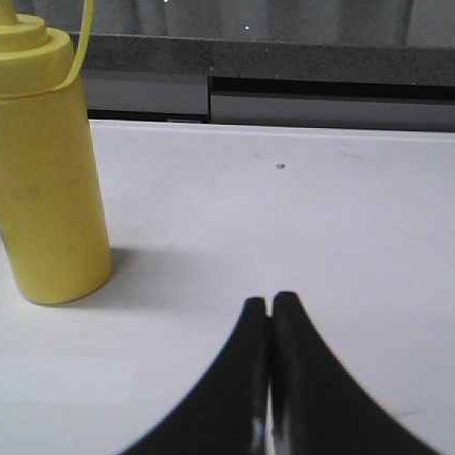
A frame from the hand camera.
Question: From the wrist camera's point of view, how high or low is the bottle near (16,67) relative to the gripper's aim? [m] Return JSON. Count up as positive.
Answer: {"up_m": 0.038}

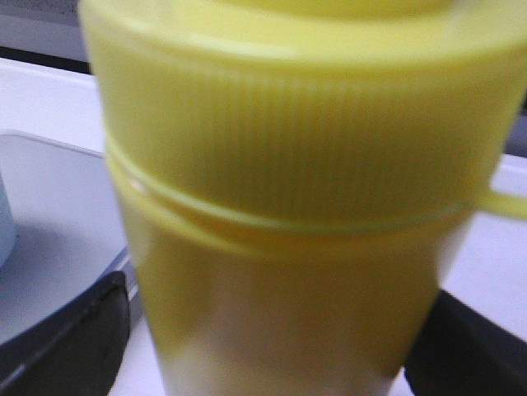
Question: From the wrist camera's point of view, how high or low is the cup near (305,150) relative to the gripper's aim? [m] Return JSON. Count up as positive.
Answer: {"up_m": 0.038}

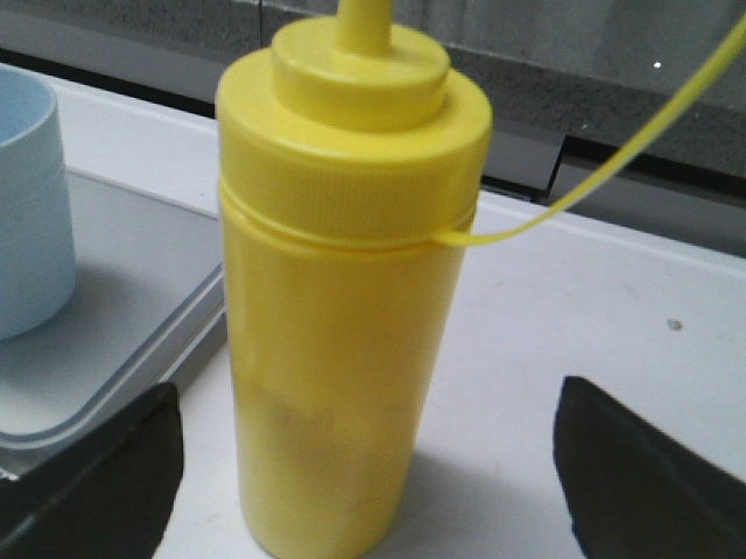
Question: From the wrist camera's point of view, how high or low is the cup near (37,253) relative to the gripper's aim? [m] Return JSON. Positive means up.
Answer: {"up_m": 0.002}

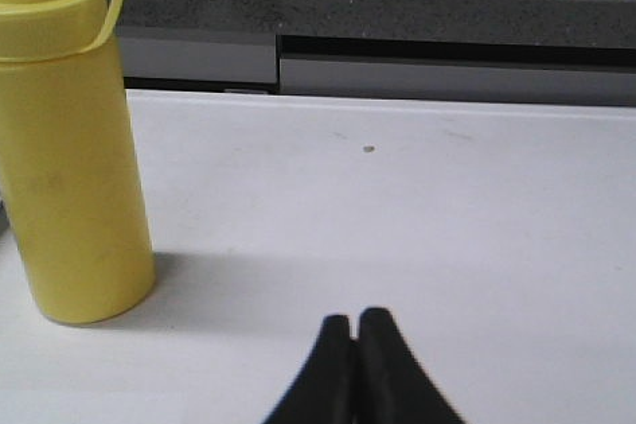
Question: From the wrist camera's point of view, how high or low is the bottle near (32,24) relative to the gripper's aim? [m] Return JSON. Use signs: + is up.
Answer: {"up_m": 0.037}

